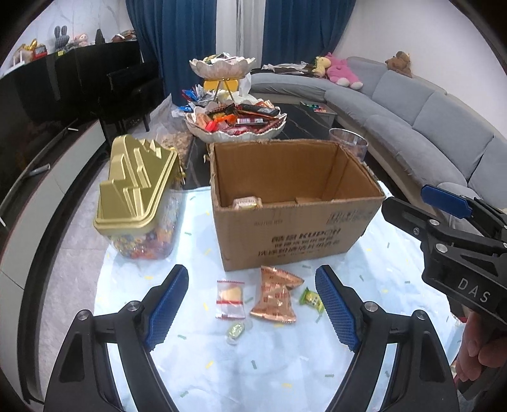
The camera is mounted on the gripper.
Question: Is it the light blue cloth at column 196, row 364 or the green candy at column 311, row 298 that's closer to the camera?
Answer: the light blue cloth

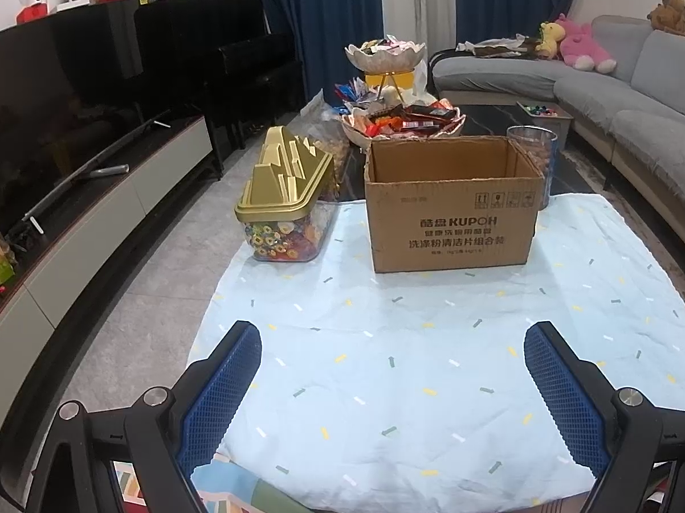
Question: Is it the gold-lidded candy tub at column 285, row 204 or the pale blue cloth at column 396, row 353 that's closer to the camera?
Answer: the pale blue cloth

